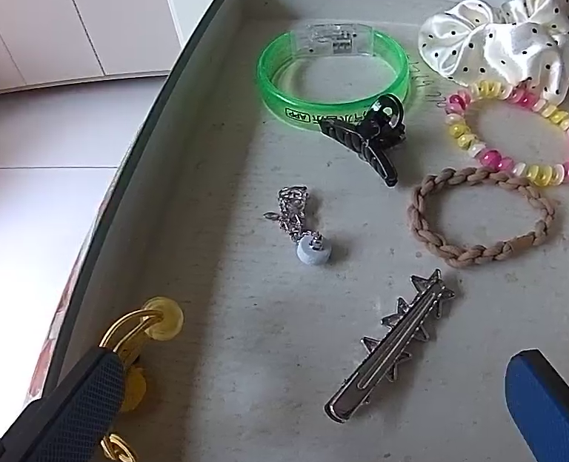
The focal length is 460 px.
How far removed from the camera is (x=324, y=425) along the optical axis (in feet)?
0.46

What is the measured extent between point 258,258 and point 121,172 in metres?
0.06

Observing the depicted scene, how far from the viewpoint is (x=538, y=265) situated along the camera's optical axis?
160mm

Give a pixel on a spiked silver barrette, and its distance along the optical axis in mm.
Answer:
(390,343), 143 mm

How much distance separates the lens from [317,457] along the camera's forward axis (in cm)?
13.3

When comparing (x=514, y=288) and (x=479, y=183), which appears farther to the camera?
(x=479, y=183)

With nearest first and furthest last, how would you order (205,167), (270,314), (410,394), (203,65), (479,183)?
(410,394), (270,314), (479,183), (205,167), (203,65)

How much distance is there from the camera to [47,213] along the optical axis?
3.202 ft

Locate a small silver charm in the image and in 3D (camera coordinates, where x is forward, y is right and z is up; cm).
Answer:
(304, 229), at (17.8, 0.8, 0.1)

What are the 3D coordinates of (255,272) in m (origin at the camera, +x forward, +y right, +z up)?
(0.171, -0.011, -0.016)

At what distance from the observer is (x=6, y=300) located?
34.00 inches

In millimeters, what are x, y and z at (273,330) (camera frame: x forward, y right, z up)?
(158, -4, -35)

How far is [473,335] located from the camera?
14.9 cm

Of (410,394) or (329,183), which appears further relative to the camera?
(329,183)

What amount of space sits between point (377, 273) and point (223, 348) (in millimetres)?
62

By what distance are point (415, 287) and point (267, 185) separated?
7.5 cm

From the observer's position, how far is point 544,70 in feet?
0.62

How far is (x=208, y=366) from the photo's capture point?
0.502 feet

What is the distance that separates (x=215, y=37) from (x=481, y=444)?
9.02 inches
